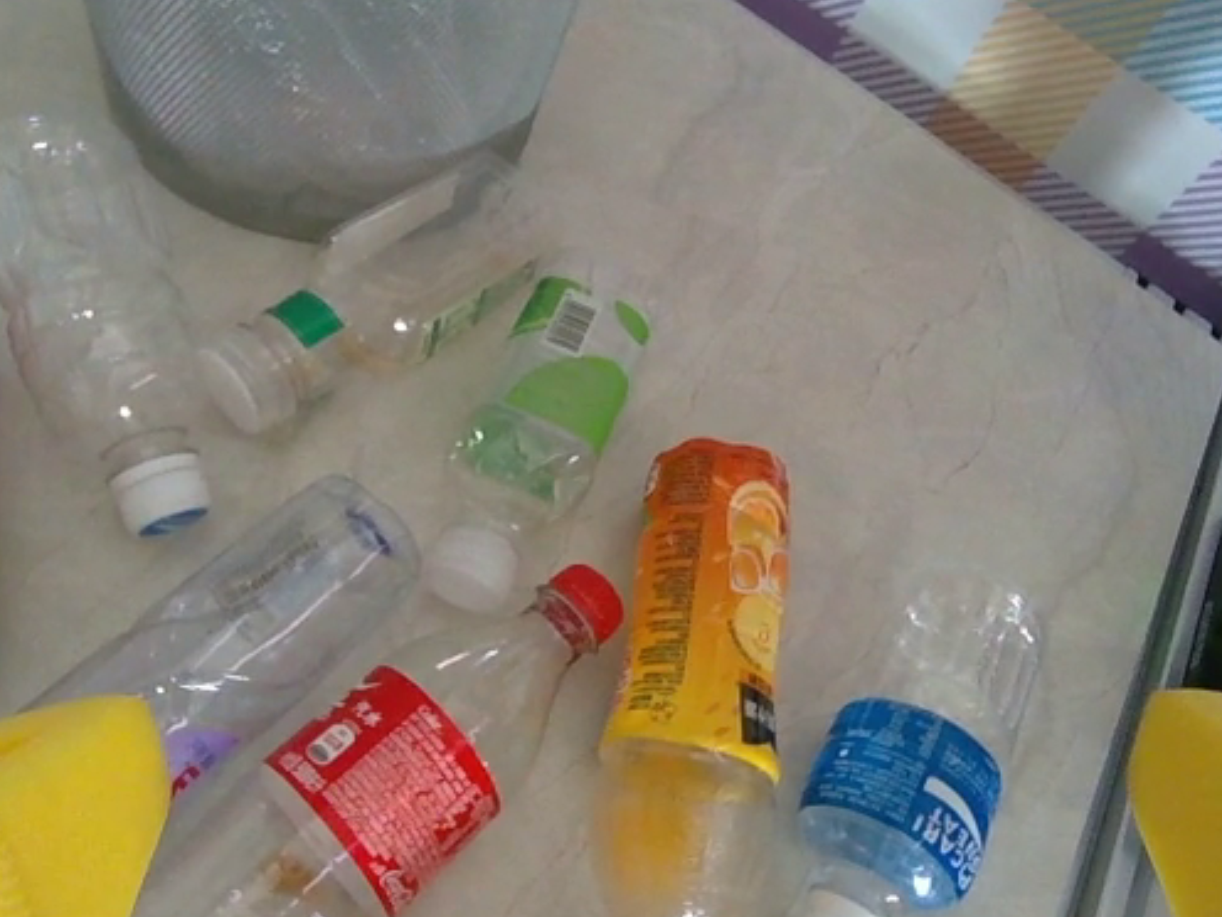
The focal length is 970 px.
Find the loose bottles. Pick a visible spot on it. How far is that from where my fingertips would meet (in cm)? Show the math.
Where the fingertips would meet: at (646, 746), depth ≈ 9.3 cm
Loose bottles: at (708, 600), depth ≈ 34.7 cm
Ahead = object depth - fingertip depth = 34.7 - 9.3 = 25.4 cm
Right of the fingertips ≈ 2.4 cm
Down from the fingertips ≈ 4.3 cm
Straight-line distance = sqrt(ahead^2 + right^2 + down^2) = sqrt(25.4^2 + 2.4^2 + 4.3^2) = 25.9 cm
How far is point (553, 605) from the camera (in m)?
0.351
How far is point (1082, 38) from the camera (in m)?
0.643
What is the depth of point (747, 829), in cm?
31.1
